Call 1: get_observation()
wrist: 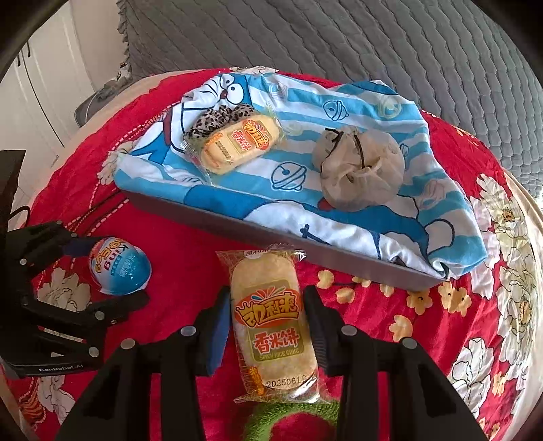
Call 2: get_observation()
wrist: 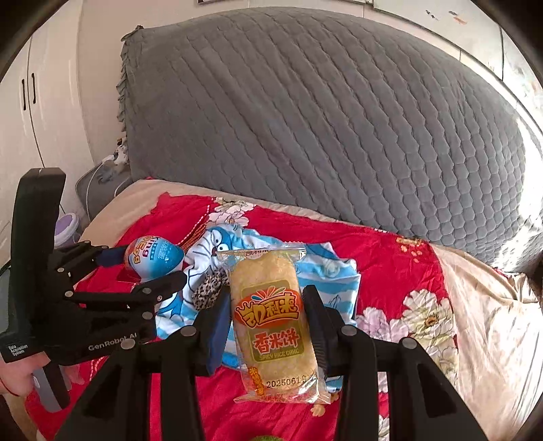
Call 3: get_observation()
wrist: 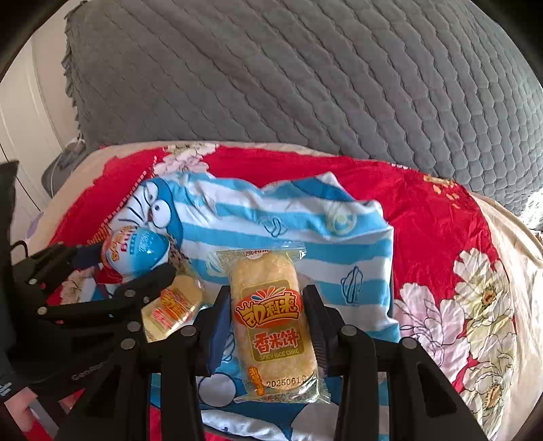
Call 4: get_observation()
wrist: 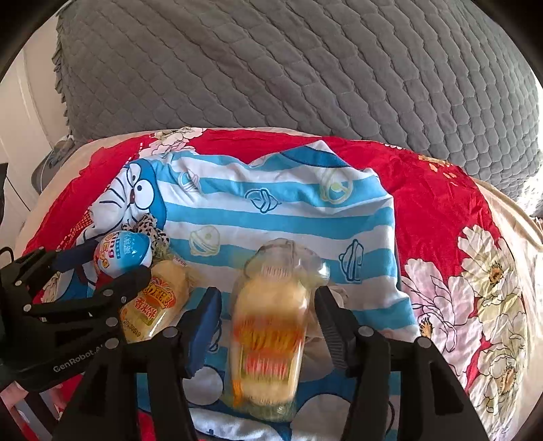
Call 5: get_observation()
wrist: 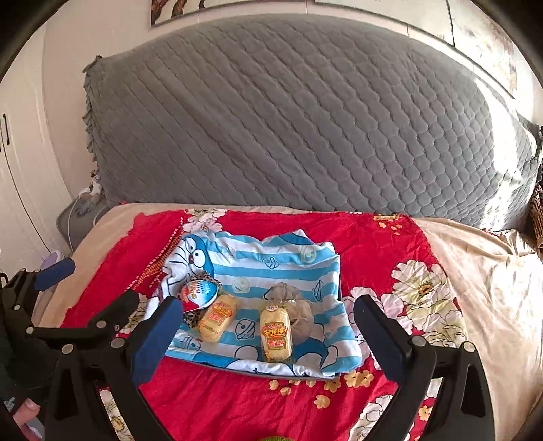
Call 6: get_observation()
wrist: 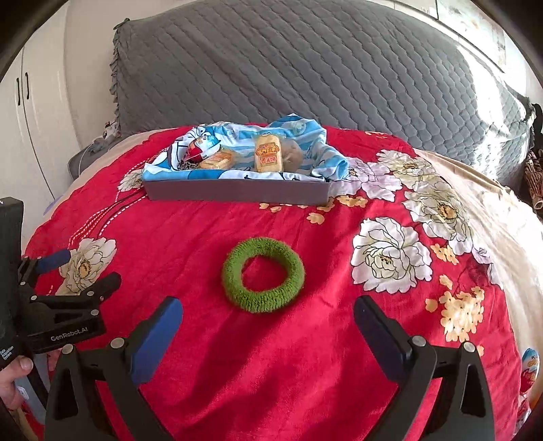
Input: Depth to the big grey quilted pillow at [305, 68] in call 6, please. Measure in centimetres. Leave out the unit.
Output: 49.3
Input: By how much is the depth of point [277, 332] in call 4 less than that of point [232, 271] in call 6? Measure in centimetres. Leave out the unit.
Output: 9.0
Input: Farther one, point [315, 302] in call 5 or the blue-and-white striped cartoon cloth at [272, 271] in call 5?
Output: blue-and-white striped cartoon cloth at [272, 271] in call 5
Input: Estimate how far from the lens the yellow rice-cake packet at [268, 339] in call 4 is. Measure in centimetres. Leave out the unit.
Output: 9.6
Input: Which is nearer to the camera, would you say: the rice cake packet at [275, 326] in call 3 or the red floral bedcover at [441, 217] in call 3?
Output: rice cake packet
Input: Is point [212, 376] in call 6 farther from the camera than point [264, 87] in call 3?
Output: no
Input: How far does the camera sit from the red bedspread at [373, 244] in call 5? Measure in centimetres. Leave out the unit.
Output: 41.7
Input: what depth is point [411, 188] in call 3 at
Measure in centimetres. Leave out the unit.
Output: 26.8
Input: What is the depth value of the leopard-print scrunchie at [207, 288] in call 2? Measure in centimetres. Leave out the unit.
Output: 34.4
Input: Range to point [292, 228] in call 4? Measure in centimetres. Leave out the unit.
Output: 20.4
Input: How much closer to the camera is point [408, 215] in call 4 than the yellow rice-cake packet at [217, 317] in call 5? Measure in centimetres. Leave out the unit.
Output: 9.7
